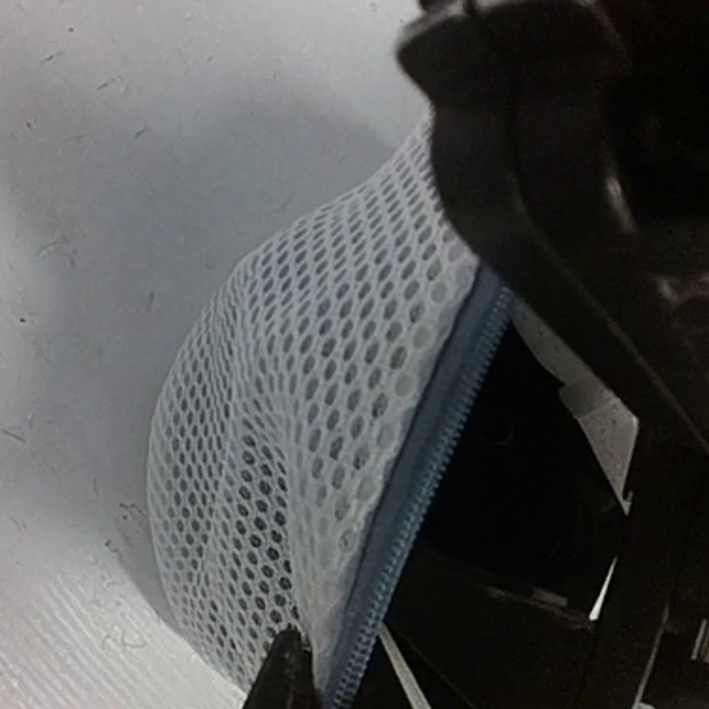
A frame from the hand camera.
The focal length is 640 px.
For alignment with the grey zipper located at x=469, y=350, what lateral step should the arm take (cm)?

1.7 cm right to line up with the grey zipper located at x=469, y=350.

